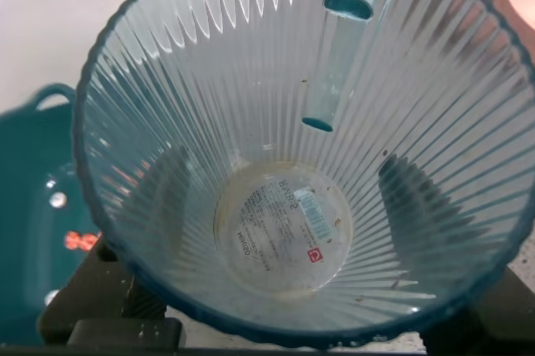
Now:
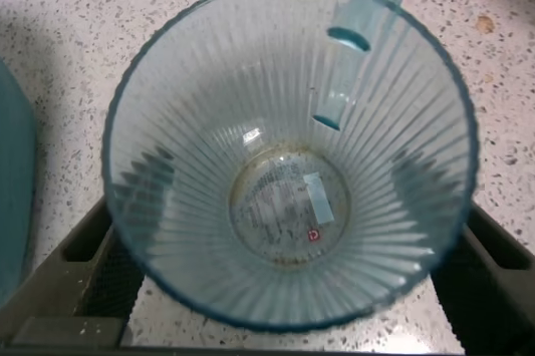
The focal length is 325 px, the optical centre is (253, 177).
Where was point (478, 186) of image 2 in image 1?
[457, 187]
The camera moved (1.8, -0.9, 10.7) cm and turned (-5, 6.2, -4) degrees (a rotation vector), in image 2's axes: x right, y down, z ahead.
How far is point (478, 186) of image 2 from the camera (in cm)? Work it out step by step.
In image 1: (457, 187)
Lens distortion: small
With the camera's turn undone = (457, 187) rotated by (5, -6.2, 4) degrees = (411, 171)
Parallax in x = 411 - 478 = -67 px
Pixels from centre = 411 - 253 = 158 px
Depth = (focal length × move right - pixels from centre × move ahead) / parallax = (325 × 1.8 - 158 × 10.7) / (-67) = (585 - 1690.6) / (-67) = -1105.6 / (-67) = 16.5 cm
